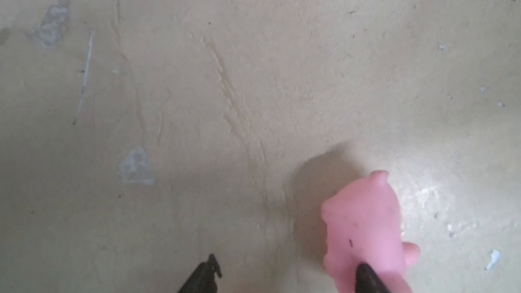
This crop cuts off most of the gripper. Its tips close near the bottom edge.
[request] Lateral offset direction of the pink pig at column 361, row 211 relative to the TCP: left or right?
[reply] right
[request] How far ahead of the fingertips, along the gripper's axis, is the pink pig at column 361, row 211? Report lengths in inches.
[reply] 0.6 in
